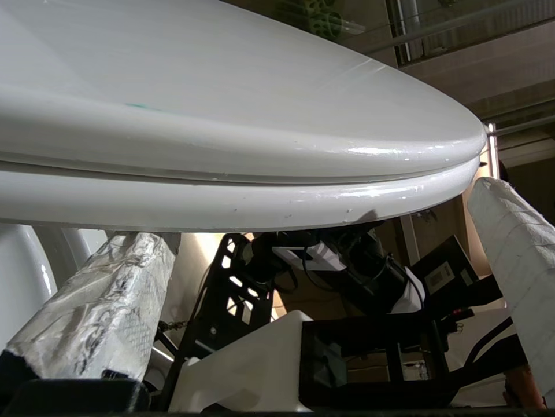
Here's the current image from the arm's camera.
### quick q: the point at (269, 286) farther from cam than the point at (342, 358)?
yep

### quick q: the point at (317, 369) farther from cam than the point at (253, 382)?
nope

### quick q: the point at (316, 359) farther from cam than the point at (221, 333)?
nope

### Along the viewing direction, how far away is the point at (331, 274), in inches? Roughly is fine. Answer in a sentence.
I'd say 28 inches.

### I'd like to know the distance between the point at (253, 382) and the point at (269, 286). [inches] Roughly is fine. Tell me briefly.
~13 inches

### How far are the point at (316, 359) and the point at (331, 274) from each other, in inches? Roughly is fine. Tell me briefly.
Close to 14 inches.

